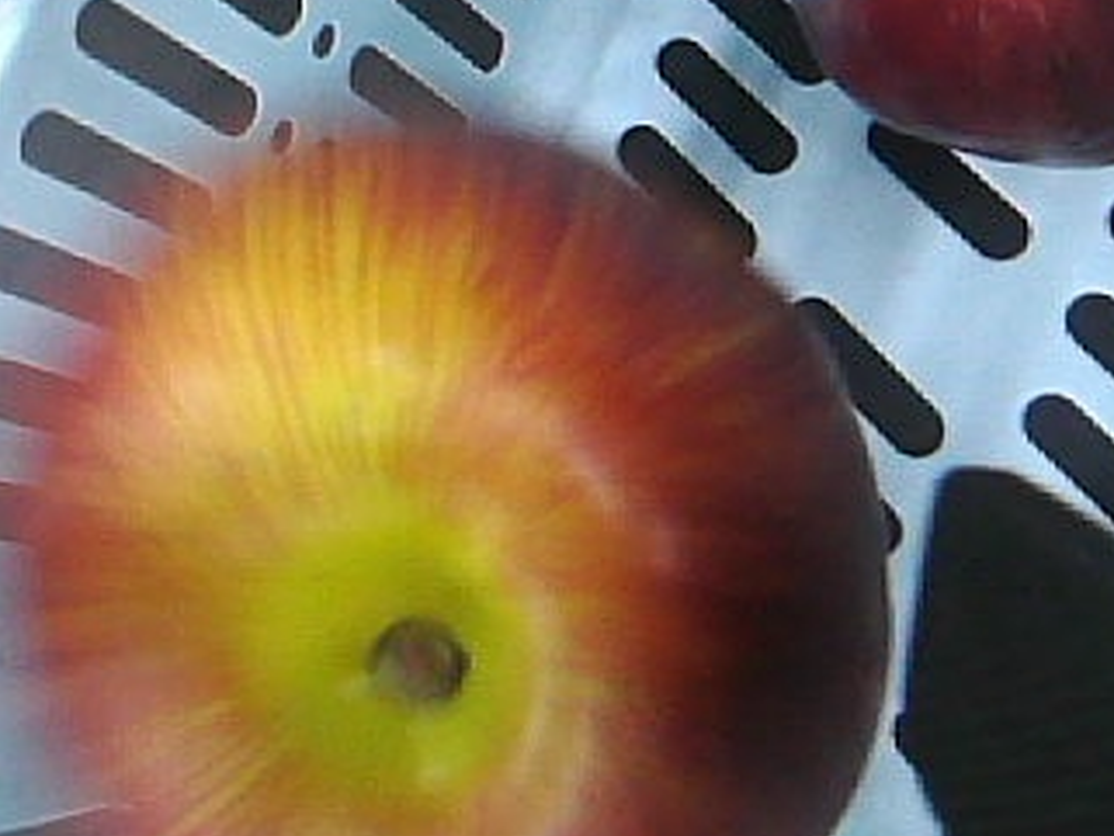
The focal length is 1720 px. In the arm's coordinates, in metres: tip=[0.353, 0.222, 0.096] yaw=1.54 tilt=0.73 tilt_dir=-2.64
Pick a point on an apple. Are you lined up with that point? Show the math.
Apple: pixel (445, 660)
Going straight down, the gripper lands at: (437, 604)
Error right in the picture ≈ 0.000 m
Error up in the picture ≈ -0.005 m
Picture right, in the arm's axes = (cos(yaw), sin(yaw)) = (cos(1.54), sin(1.54)) = (0.031, 1.000)
Picture up, in the arm's axes = (-sin(yaw), cos(yaw)) = (-1.000, 0.031)
Move = error right × picture right + error up × picture up = 0.000 × (0.031, 1.000) + (-0.005) × (-1.000, 0.031) = (0.005, 0.000) m
New position = tip + move = (0.353, 0.222) + (0.005, 0.000) = (0.358, 0.222) m
Distance to move = √(0.005² + 0.000²) = 0.005 m
Lined up (within 0.02 m)? 0.005 < 0.02, so yes
